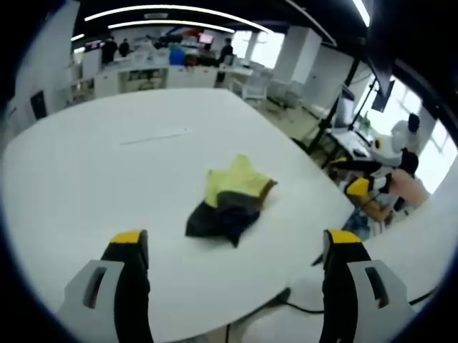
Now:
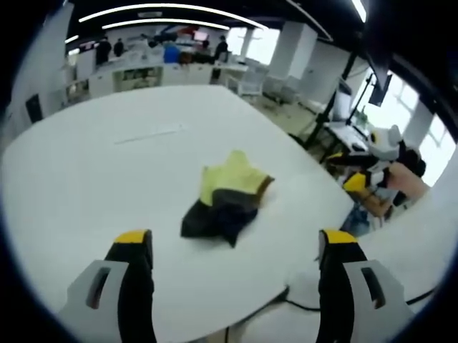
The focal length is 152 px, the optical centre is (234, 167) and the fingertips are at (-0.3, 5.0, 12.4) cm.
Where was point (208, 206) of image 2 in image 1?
[213, 208]
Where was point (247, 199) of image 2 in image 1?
[250, 201]
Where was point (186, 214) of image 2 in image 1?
[191, 214]
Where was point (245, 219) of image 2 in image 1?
[248, 221]
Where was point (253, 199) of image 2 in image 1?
[256, 201]
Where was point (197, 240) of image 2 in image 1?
[201, 239]
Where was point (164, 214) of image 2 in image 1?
[166, 215]
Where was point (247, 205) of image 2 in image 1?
[250, 208]
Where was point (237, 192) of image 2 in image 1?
[241, 195]
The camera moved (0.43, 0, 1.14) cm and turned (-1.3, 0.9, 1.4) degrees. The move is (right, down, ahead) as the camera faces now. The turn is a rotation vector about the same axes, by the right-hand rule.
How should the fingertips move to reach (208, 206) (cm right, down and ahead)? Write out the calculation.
Same point in image 1: (213, 208)
Lens distortion: small
Corrected for the turn = (213, 208) rotated by (1.3, -0.9, -1.4) degrees = (212, 205)
Parallax in x = 212 - 208 = 4 px, too small to triangulate
Depth ~ 32.4 cm
Right of the camera ~ -5.7 cm
Down from the camera ~ 8.6 cm
From the fingertips = (right, down, depth) - fingertips = (-5.7, 8.6, 32.4) - (-0.3, 5.0, 12.4) = (-5.4, 3.6, 20.0) cm
Is that point where the fingertips would close? no
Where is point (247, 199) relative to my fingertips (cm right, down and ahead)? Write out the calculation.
Same point in image 1: (250, 201)
Lens distortion: small
Corrected for the turn = (250, 201) rotated by (1.3, -0.9, -1.4) degrees = (248, 197)
Parallax in y = 197 - 199 = -2 px, too small to triangulate
Depth ~ 29.3 cm
Right of the camera = (x - centre x) * depth / focal length = (247 - 234) * 29.3 / 152 = 2.5 cm
Down from the camera = (y - centre y) * depth / focal length = (199 - 167) * 29.3 / 152 = 6.2 cm
From the fingertips = (right, down, depth) - fingertips = (2.5, 6.2, 29.3) - (-0.3, 5.0, 12.4) = (2.8, 1.2, 16.9) cm
Is that point where the fingertips would close? no
